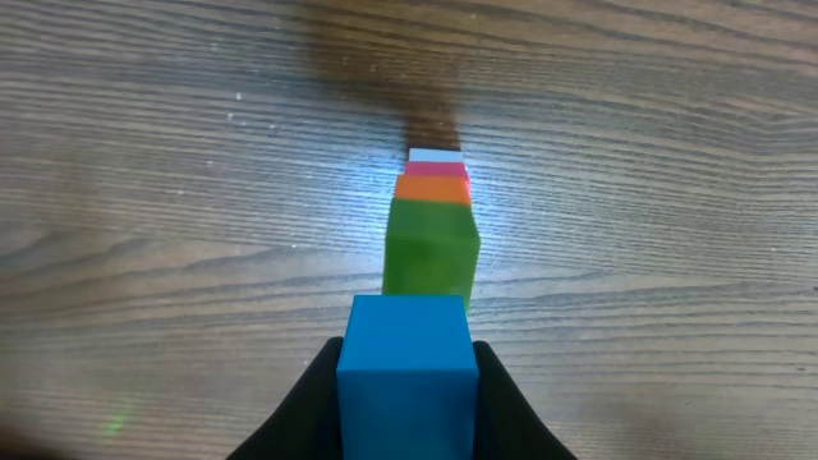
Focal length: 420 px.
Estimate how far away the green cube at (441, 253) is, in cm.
11.9
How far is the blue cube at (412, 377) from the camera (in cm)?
7.6
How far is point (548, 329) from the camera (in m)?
0.255
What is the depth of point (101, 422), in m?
0.297
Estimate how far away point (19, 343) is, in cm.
26.7
